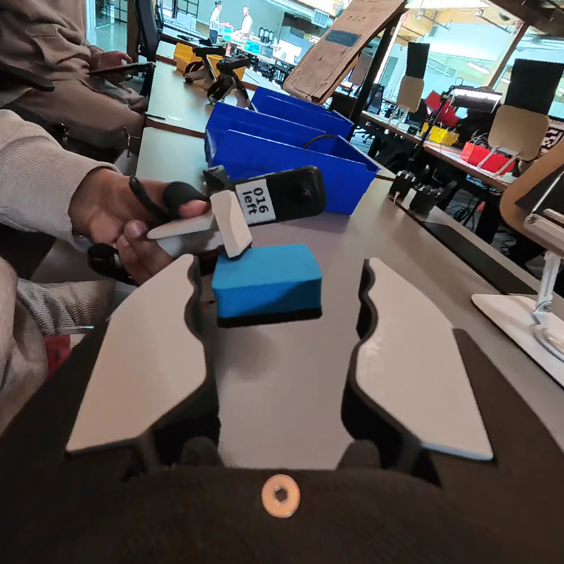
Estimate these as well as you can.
How far off is the surface at [547, 336] from whoever took this picture?
437 millimeters

what is distance between the surface at [37, 18] and the surface at [426, 282]
1172 millimeters

Less than 1000 millimeters from the camera: is that where the surface at [457, 214] is?
no

quick q: the surface at [426, 282] under 380 millimeters from the cam?
no

